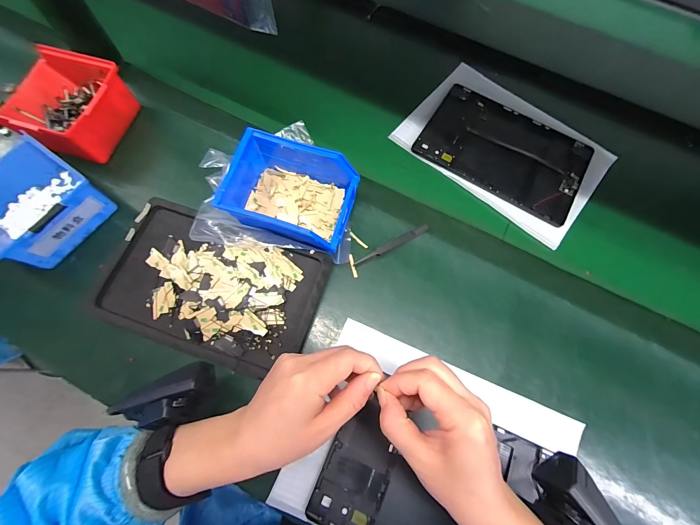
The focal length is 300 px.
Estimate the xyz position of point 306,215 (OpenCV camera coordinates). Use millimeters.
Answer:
(-55, -60, 382)

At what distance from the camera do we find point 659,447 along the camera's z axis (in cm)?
32.7

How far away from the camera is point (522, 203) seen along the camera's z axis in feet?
1.408

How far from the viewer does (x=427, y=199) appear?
42.4 cm

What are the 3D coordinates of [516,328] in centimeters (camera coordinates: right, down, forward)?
(20.5, 8.1, 36.5)

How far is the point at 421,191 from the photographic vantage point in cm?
42.7

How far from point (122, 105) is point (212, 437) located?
1.585 ft

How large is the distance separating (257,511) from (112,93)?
60.3 centimetres

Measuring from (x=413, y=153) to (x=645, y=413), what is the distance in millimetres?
428

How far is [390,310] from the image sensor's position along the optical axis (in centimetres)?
36.6

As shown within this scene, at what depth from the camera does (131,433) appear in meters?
0.266

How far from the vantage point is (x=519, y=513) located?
8.13 inches

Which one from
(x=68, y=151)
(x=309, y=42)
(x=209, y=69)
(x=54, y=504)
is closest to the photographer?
(x=54, y=504)

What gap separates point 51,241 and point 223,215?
0.221m

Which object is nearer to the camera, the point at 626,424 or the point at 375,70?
the point at 626,424

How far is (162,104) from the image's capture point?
0.497 meters

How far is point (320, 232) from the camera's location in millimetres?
381

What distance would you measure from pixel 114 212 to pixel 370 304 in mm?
384

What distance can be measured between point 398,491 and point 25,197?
2.138 ft

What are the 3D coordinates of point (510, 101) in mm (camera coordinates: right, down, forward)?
(266, -267, 494)

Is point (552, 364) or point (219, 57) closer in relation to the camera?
point (552, 364)

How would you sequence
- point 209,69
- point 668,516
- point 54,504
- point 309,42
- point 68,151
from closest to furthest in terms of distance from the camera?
point 54,504 < point 668,516 < point 68,151 < point 209,69 < point 309,42

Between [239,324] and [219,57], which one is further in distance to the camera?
[219,57]
